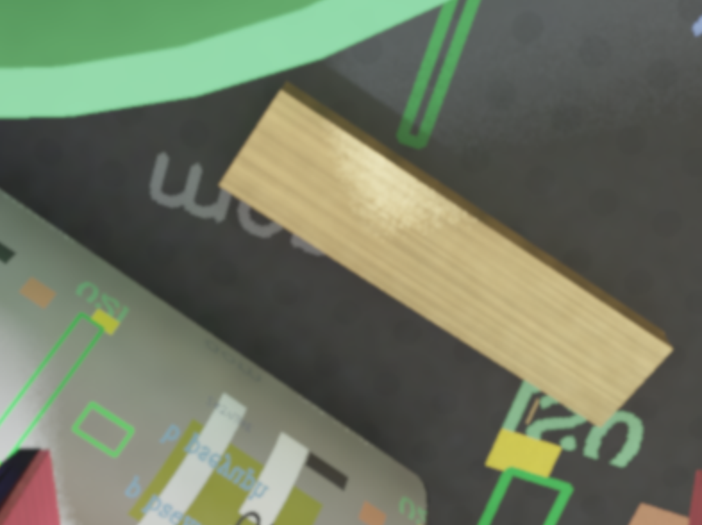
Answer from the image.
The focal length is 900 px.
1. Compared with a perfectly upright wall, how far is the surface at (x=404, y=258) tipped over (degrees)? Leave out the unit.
90
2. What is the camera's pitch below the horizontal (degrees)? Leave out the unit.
66
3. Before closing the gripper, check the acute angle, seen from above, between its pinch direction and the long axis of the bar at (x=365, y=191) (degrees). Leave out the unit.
34
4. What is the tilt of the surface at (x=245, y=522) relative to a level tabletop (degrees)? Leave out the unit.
33
